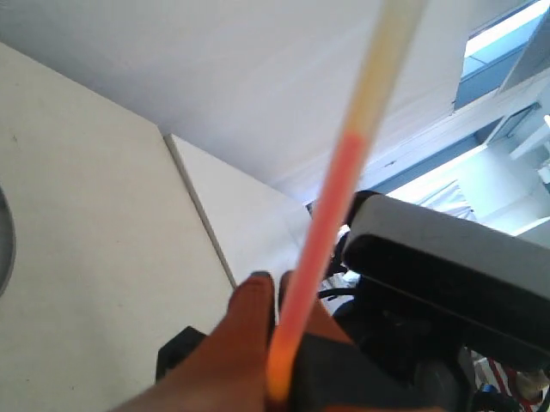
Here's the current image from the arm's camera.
Q1. What distance is the spot at pixel (41, 19) from the camera at?
A1. Its depth is about 705 millimetres.

Q2. What distance is the spot at pixel (109, 374) from the camera at?
A2. Its depth is about 456 millimetres.

Q3. What distance is the spot at pixel (178, 150) from the camera at?
A3. Its depth is about 986 millimetres.

Q4. What distance is the spot at pixel (295, 41) from the camera at?
A4. Its depth is about 1001 millimetres.

Q5. What distance is the spot at pixel (143, 236) from the camera at?
A5. Its depth is about 673 millimetres.

